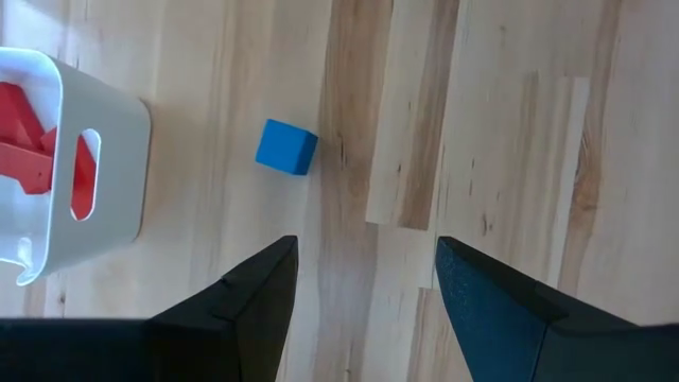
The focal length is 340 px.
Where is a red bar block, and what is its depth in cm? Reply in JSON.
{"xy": [24, 163], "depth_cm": 25.6}
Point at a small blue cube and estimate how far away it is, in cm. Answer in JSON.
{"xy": [289, 142], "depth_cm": 22.5}
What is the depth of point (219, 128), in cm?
26.5
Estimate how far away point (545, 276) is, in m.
0.229
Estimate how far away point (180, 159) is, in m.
0.272
